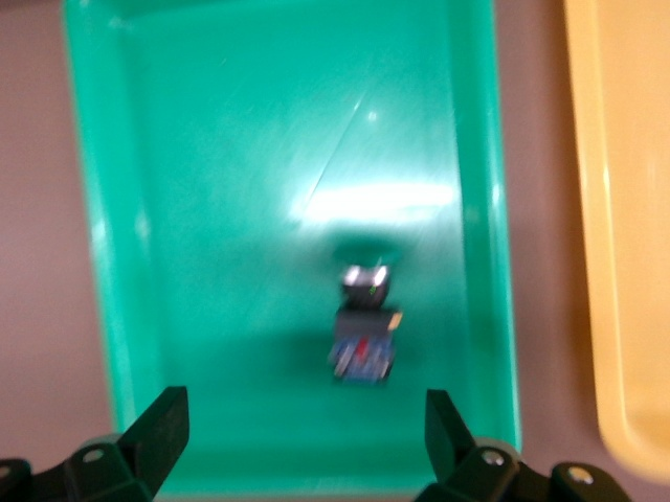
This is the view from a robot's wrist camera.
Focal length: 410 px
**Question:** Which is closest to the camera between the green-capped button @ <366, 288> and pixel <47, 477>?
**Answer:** pixel <47, 477>

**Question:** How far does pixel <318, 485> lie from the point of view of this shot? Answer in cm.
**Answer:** 25.0 cm

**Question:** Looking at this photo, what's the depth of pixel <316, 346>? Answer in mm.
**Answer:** 266 mm

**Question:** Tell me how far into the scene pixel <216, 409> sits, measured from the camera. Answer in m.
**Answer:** 0.275 m

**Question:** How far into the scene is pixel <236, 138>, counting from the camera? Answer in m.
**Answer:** 0.261 m

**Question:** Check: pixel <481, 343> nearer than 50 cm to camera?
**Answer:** yes

